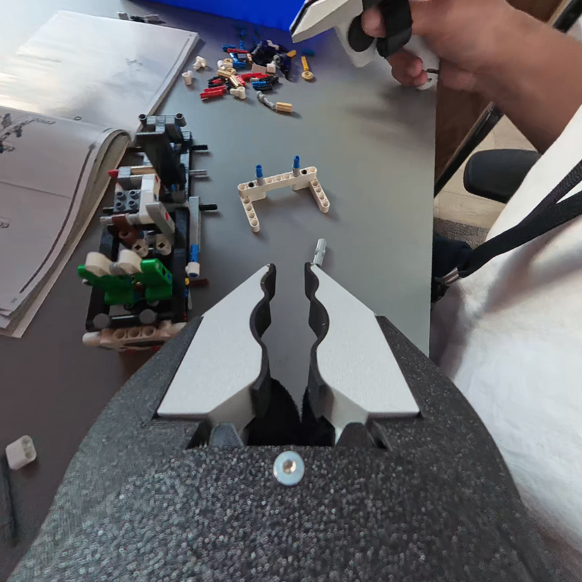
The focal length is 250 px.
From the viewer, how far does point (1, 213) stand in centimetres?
20.1

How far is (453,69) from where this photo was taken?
0.833 ft

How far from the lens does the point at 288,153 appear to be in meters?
0.250

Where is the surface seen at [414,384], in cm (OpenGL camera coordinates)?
(3.5, -2.6, -7.0)

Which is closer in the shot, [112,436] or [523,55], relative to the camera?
[112,436]

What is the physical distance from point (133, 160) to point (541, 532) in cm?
39.9

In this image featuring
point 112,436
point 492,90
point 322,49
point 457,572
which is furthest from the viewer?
point 322,49

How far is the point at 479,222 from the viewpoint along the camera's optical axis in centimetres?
113.5

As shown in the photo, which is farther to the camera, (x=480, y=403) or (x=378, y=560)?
(x=480, y=403)

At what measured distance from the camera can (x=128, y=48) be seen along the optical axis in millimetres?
295

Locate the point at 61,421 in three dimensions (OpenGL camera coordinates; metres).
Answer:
(-0.142, -0.081, -0.156)

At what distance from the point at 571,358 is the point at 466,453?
0.450 feet

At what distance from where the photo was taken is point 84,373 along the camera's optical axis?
16.7 centimetres

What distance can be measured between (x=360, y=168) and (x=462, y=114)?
2.179 ft

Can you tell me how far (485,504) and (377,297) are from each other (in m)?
0.156

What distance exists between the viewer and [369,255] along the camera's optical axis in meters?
0.210

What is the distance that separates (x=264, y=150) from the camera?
250 mm

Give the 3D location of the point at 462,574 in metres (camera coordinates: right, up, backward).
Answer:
(0.026, -0.043, -0.037)

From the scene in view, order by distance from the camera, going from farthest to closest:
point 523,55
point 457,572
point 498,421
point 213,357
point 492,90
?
point 492,90 > point 523,55 > point 498,421 > point 213,357 > point 457,572

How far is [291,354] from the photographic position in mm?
177

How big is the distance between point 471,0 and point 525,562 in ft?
1.156

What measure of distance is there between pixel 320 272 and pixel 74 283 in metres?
0.189

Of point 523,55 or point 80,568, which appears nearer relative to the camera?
point 80,568
